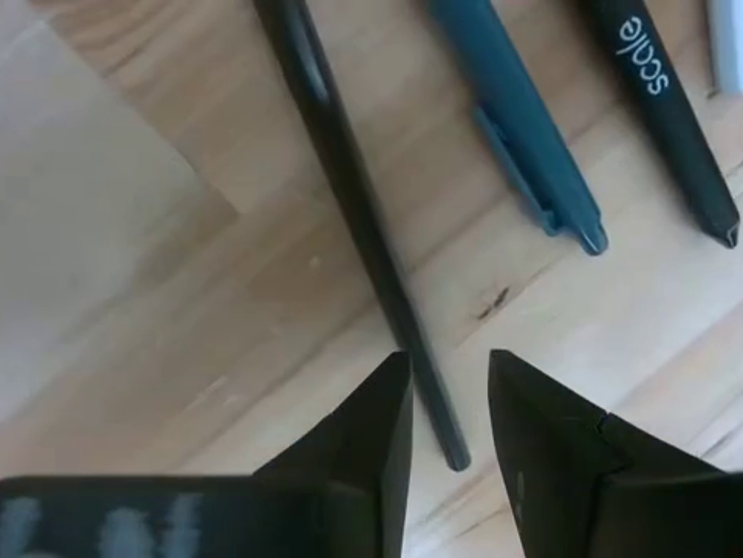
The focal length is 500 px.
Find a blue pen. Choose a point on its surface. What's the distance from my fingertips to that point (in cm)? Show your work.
Where the fingertips would meet: pixel (451, 367), depth ~ 10.9 cm
Blue pen: pixel (513, 115), depth ~ 9.7 cm
Forward = object depth - fingertip depth = 9.7 - 10.9 = -1.2 cm
Right of the fingertips ~ 1.1 cm
Down from the fingertips ~ -5.1 cm
Distance = sqrt(forward**2 + right**2 + down**2) = sqrt((-1.2)**2 + 1.1**2 + (-5.1)**2) = 5.4 cm
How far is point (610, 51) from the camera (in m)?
0.099
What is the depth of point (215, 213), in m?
0.091
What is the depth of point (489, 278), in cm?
12.2
